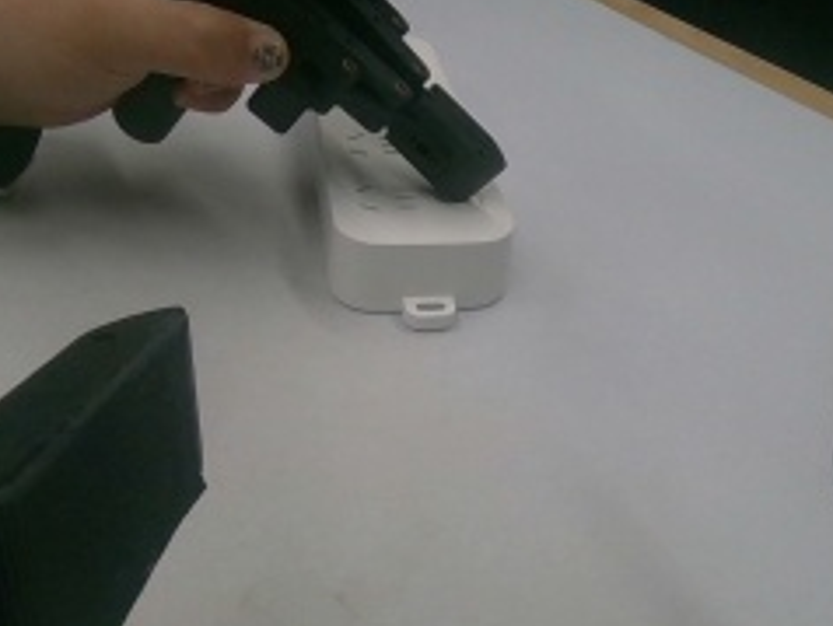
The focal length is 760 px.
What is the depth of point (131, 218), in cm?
31.4
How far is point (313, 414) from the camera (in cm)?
23.7
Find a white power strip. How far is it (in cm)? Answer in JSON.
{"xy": [414, 246], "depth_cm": 26.4}
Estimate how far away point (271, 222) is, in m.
0.320
